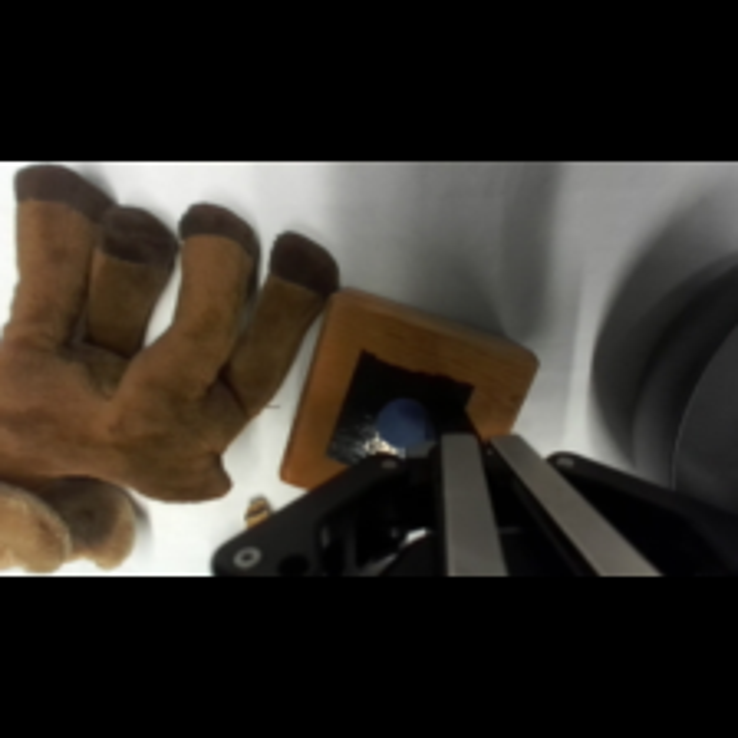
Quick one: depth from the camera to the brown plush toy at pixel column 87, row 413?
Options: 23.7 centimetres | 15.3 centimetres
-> 15.3 centimetres
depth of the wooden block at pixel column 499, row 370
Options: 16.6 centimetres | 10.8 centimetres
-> 16.6 centimetres
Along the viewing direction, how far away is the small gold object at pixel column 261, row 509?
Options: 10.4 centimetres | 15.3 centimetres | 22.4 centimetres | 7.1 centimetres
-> 22.4 centimetres
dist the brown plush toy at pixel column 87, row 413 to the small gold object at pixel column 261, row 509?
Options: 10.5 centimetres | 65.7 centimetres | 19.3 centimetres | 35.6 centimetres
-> 10.5 centimetres
